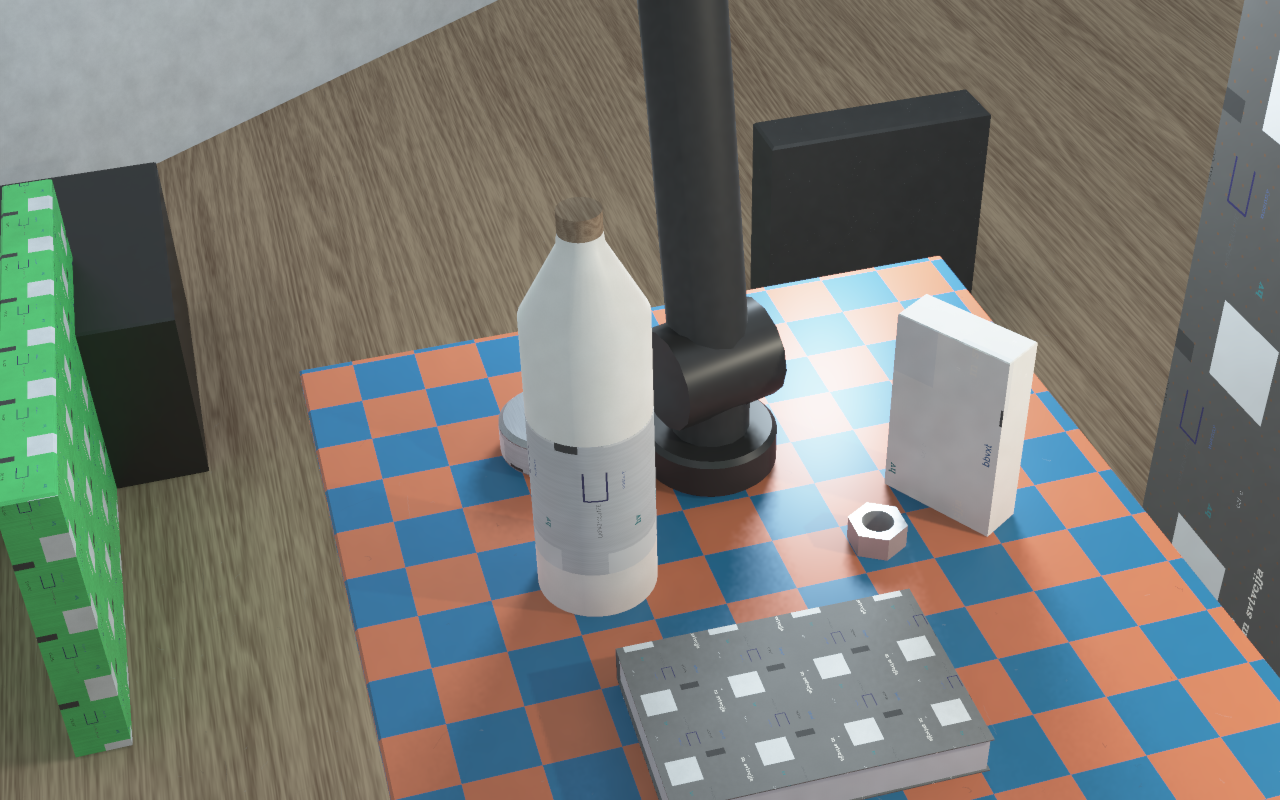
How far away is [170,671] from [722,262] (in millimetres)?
1518

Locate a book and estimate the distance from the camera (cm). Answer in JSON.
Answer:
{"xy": [803, 706], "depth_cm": 110.9}

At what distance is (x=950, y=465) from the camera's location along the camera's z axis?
4.170ft

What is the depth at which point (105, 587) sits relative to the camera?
238.4 centimetres

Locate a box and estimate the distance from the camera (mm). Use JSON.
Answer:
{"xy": [958, 412], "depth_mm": 1240}

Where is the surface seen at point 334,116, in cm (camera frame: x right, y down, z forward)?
(-68.4, -63.5, 382.6)

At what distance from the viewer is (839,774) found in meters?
1.064

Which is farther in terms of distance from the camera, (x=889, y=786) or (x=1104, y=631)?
(x=1104, y=631)

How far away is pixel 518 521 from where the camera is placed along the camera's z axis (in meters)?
1.307

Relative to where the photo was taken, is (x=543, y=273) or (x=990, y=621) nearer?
(x=543, y=273)

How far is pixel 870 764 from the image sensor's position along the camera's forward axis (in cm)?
106.9

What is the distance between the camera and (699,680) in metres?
1.130

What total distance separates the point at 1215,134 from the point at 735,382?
271.3 cm

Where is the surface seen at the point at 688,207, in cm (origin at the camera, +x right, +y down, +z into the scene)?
(3.4, -13.6, 120.8)

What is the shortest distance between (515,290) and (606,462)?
6.987 ft

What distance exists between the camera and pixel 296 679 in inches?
96.39

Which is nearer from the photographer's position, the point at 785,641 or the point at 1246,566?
the point at 785,641

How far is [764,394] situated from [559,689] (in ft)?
0.947

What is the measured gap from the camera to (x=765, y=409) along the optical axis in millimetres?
1355
